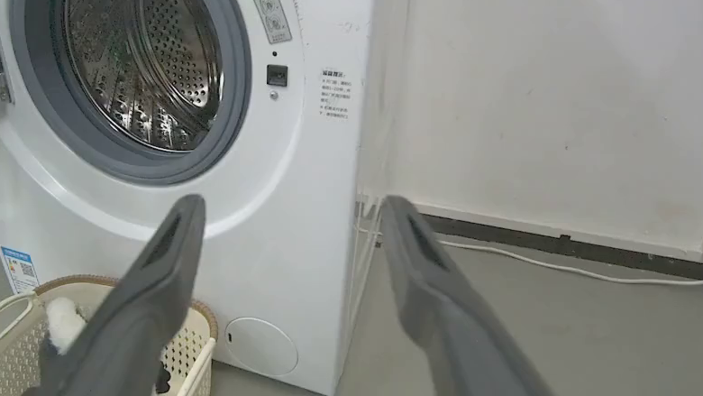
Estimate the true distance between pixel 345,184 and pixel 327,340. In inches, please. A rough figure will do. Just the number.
9
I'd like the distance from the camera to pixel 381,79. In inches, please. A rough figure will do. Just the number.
21
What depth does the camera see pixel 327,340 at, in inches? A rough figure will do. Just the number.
23
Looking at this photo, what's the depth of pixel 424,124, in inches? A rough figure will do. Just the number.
39
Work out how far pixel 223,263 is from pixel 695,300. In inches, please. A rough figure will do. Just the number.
37
